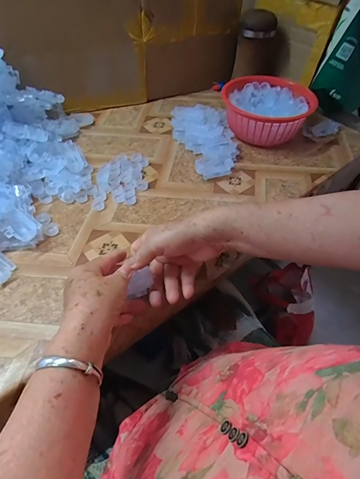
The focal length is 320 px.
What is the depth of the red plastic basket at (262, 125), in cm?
67.6
